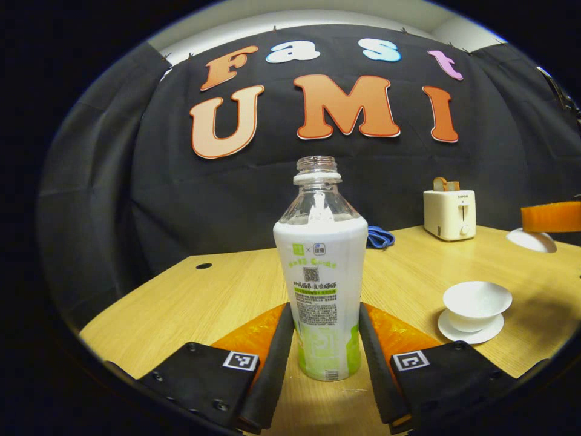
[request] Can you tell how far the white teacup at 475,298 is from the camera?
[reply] I'd estimate 10.2 cm.
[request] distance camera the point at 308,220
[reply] About 9.6 cm.
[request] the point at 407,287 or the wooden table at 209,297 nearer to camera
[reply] Pretty sure it's the point at 407,287.
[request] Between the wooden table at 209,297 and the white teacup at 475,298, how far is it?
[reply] Roughly 40.3 cm.
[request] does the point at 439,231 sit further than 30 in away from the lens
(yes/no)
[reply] no
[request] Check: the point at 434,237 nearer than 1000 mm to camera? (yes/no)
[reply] yes
